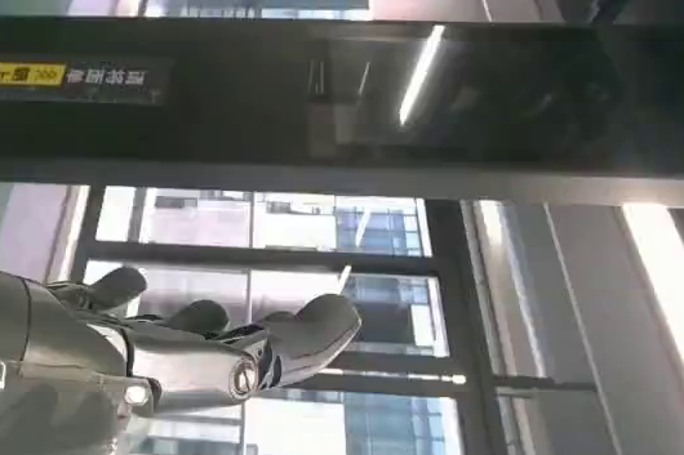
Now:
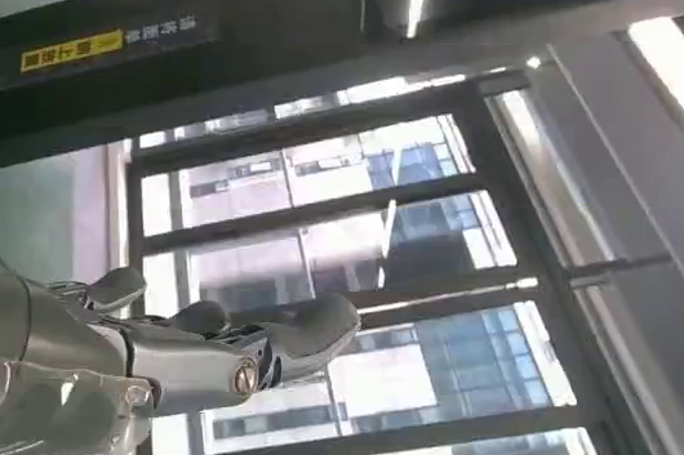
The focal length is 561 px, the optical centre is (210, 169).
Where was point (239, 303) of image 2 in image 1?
hidden
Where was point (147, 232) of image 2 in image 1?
[100, 237]
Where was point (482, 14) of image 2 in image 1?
[437, 155]
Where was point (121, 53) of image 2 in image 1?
[57, 91]
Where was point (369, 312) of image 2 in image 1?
hidden
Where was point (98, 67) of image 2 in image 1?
[25, 100]
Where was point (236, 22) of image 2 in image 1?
[186, 91]
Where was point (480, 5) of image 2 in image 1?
[438, 144]
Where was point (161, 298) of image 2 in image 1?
hidden
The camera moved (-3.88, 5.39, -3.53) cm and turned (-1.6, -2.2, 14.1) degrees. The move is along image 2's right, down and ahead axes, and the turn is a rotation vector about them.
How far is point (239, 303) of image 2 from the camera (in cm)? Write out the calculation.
In image 1: hidden, so can't triangulate
Depth by eye: about 297.3 cm
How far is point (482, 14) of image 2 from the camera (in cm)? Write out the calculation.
In image 1: (437, 155)
Lens distortion: small
With the camera's turn undone = (437, 155) rotated by (1.6, 2.2, -14.1) degrees = (450, 80)
Shift in y = 80 - 14 = 66 px
Pixels from centre = 80 - 169 = -89 px
Depth = (focal length * move down - pixels from centre * move ahead) / shift = (561 * 5.39 - (-89) * (-3.53)) / 66 = (3023.79 - 314.17) / 66 = 2709.62 / 66 = 41.1 cm
